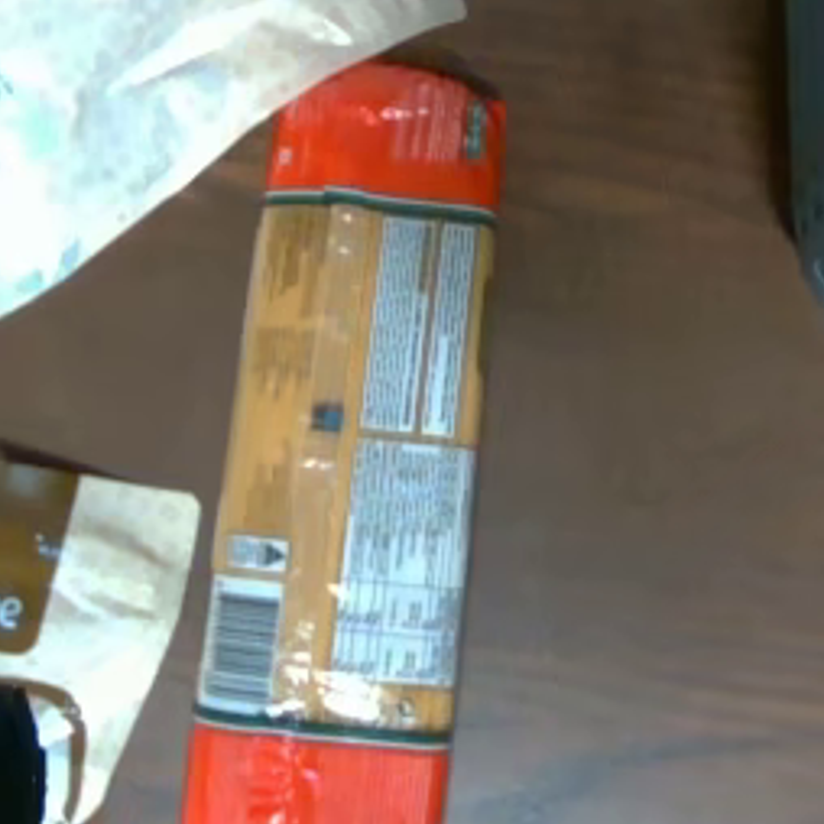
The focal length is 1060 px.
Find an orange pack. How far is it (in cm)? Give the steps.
Position in the image: (313, 809)
Endpoints: (229, 474), (467, 506)
Apparent size = √((467 - 229)² + (506 - 474)²) = 240 px
Real size ≈ 8.3 cm
Distance = focal length × real size / apparent size = 1060 × 8.3 / 240 = 36.7 cm
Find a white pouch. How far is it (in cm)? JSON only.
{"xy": [89, 34], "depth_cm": 37.2}
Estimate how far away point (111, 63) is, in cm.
37.6
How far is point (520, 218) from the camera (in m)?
0.400
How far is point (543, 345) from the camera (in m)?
0.392
